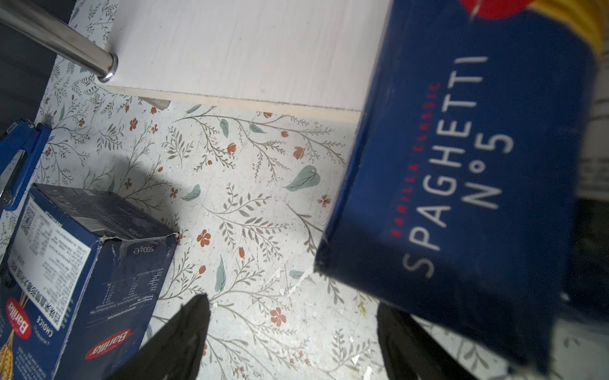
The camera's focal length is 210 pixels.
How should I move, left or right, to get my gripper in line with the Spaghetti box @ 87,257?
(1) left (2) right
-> (1)
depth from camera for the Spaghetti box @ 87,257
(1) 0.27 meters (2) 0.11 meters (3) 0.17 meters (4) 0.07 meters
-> (3)
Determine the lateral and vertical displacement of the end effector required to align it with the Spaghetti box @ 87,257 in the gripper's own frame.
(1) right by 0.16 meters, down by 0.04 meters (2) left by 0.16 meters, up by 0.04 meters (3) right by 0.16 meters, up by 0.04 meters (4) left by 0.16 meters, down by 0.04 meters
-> (4)
